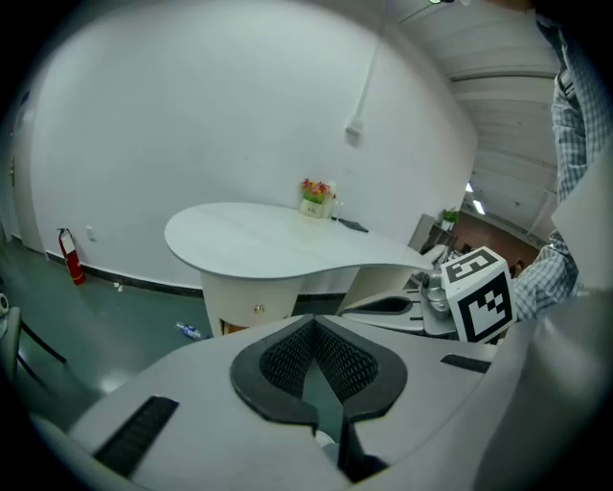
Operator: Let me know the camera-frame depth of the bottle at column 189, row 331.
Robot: Maybe 24 in.
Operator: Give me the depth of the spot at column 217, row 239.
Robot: Depth: 12 in.
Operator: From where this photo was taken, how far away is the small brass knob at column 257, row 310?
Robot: I'd estimate 14 in.
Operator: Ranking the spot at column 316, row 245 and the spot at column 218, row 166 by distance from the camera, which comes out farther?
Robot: The spot at column 218, row 166 is farther.
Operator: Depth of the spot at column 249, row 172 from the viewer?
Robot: 25 in.
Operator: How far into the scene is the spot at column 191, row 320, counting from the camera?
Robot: It's 28 in away.
